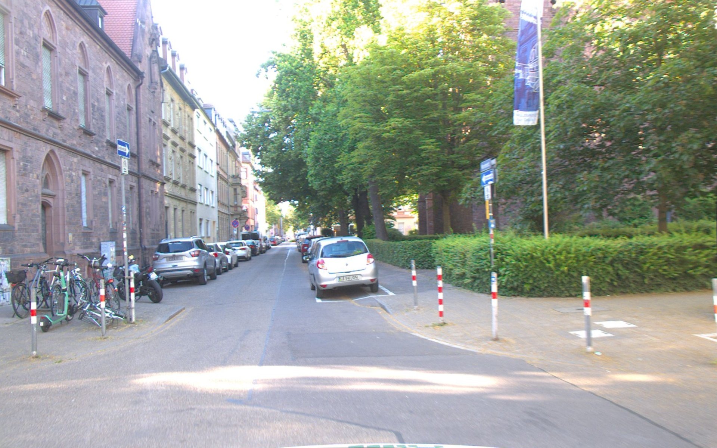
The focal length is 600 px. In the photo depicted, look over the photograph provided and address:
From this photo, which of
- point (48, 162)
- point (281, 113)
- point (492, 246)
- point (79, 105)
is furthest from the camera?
point (281, 113)

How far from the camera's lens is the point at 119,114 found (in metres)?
27.2

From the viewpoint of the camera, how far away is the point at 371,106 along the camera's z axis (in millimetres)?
24974

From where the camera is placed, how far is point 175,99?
1599 inches

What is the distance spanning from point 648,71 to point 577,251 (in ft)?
19.4

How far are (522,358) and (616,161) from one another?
9352mm

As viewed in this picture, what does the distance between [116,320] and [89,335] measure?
1.17 meters

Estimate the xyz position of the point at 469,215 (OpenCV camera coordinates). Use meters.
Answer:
(7.26, -0.29, 41.66)

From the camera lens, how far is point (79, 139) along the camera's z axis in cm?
2151

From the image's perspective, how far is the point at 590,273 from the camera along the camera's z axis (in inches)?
498

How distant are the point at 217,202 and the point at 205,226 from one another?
333 inches

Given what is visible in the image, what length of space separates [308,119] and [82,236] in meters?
14.7

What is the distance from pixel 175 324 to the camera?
1165 cm

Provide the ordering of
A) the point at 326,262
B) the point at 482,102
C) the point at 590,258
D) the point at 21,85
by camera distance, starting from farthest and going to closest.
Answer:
the point at 482,102 > the point at 21,85 > the point at 326,262 > the point at 590,258

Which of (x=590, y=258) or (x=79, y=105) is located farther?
(x=79, y=105)

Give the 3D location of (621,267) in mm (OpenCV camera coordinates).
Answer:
(5455, 962, 12806)

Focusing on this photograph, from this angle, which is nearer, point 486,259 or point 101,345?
point 101,345

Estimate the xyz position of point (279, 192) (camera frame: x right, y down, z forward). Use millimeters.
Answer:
(-7628, -2378, 54495)

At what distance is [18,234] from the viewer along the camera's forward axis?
1684 centimetres

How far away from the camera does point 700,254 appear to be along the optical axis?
13003mm

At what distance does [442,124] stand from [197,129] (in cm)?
2674

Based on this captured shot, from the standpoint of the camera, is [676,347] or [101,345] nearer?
[676,347]

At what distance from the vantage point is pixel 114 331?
1105cm
